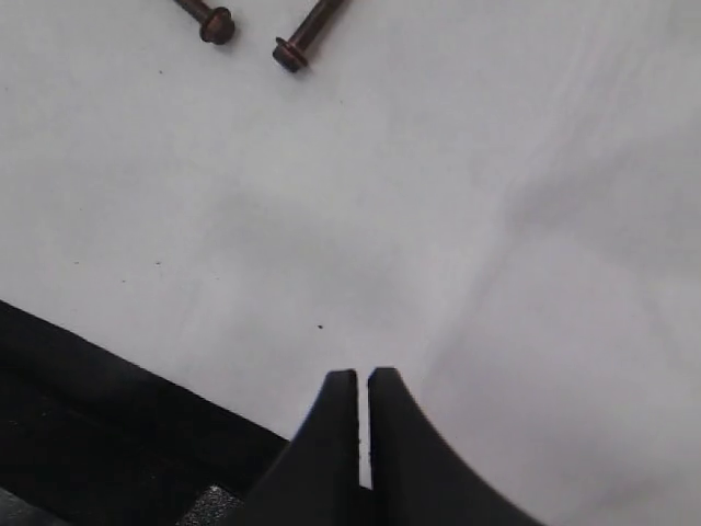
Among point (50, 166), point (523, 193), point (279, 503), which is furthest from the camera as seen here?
point (50, 166)

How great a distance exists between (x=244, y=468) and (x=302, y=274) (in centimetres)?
11.8

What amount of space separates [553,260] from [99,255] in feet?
0.833

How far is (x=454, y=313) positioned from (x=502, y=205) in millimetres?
63

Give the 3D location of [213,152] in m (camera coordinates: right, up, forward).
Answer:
(-0.080, 0.048, 0.299)

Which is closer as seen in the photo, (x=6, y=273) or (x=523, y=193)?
(x=523, y=193)

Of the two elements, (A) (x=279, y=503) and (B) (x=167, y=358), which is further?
(B) (x=167, y=358)

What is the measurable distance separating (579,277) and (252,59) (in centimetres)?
20.8

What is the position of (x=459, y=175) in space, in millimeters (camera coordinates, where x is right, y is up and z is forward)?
(53, 33, 284)

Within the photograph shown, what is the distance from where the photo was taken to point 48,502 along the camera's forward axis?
1.082 feet

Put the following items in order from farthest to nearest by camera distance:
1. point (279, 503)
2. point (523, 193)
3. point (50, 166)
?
point (50, 166)
point (523, 193)
point (279, 503)

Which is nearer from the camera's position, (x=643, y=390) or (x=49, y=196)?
(x=643, y=390)

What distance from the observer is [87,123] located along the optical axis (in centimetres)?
30.7

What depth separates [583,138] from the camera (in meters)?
0.274

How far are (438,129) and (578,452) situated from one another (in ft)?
0.619

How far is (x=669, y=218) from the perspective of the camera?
273 mm

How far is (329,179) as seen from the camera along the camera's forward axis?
0.293 meters

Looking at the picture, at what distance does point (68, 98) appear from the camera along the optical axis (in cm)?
30.7

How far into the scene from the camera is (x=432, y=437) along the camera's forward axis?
8.7cm

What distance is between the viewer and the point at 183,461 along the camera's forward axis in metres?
0.317

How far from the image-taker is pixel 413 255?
291 millimetres

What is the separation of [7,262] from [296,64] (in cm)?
20.9

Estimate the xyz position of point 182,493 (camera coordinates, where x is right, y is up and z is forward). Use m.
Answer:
(-0.103, -0.149, 0.318)
